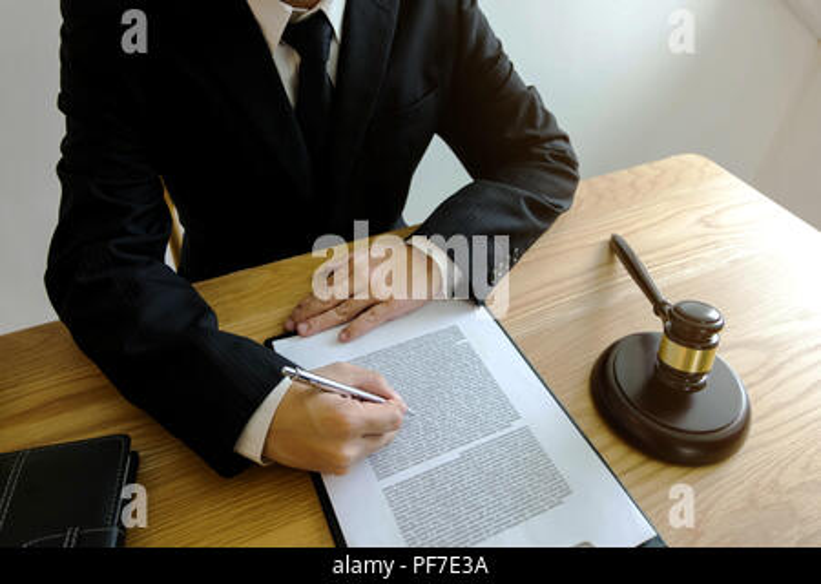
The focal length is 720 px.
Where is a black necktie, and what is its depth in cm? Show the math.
Position in the image: (314, 84)
Edges: (311, 17), (320, 183)
Apparent size = sqrt((320 - 311)^2 + (183 - 17)^2) = 166 px
Real size: about 16.9 cm
Depth = focal length * real size / apparent size = 720 * 16.9 / 166 = 73.3 cm
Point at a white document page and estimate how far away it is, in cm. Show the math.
Position in the image: (469, 444)
Edges: (290, 338), (630, 546)
Apparent size = sqrt((630 - 290)^2 + (546 - 338)^2) = 399 px
Real size: about 30.2 cm
Depth = focal length * real size / apparent size = 720 * 30.2 / 399 = 54.5 cm
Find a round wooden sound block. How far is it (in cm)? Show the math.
Position in the image: (668, 407)
Edges: (593, 371), (743, 440)
Apparent size = sqrt((743 - 593)^2 + (440 - 371)^2) = 165 px
Real size: about 12.9 cm
Depth = focal length * real size / apparent size = 720 * 12.9 / 165 = 56.3 cm
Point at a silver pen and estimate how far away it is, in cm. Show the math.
Position in the image: (331, 385)
Edges: (283, 369), (413, 413)
Apparent size = sqrt((413 - 283)^2 + (413 - 369)^2) = 137 px
Real size: about 10.4 cm
Depth = focal length * real size / apparent size = 720 * 10.4 / 137 = 54.7 cm
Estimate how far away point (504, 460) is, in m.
0.547
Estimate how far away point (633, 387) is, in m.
0.584
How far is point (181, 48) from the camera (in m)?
0.680
